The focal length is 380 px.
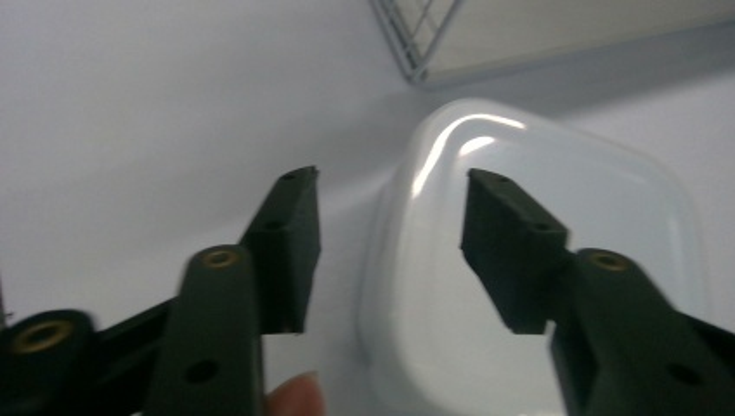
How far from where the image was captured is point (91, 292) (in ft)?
0.492

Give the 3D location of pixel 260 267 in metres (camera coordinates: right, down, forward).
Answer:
(-0.022, 0.012, 0.079)

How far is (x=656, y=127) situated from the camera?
9.84 inches

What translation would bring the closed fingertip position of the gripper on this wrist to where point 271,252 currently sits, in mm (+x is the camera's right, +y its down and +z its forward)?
(-25, 14, -29)

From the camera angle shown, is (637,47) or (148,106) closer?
(148,106)

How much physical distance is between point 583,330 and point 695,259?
0.751ft

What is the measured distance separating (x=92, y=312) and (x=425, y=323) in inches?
5.50

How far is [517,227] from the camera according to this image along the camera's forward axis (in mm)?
83

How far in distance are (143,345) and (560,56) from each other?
0.277 metres

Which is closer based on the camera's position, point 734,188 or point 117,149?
point 117,149

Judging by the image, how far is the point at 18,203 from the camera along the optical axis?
0.154 m

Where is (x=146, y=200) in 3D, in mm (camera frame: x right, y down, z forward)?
(-97, -4, 164)

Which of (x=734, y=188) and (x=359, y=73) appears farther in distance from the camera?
(x=734, y=188)

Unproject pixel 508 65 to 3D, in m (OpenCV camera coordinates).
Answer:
(0.086, -0.087, 0.228)

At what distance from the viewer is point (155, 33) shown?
189 millimetres

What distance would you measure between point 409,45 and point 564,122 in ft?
0.353

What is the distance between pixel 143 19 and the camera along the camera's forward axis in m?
0.189

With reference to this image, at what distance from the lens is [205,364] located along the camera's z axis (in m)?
0.053

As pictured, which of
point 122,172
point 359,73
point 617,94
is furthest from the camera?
point 617,94

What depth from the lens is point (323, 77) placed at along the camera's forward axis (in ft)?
0.663

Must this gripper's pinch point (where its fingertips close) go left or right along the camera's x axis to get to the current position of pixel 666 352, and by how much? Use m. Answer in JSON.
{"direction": "right", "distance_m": 0.038}

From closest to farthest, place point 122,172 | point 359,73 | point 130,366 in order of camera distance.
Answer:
point 130,366 → point 122,172 → point 359,73

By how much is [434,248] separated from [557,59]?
16.0cm

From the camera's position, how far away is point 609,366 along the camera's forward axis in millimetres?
55

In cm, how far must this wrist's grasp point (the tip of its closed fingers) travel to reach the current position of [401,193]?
8.7

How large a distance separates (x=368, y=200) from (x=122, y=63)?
135 mm

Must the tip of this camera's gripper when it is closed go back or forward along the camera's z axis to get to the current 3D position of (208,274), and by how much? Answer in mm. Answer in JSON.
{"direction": "back", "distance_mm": 38}
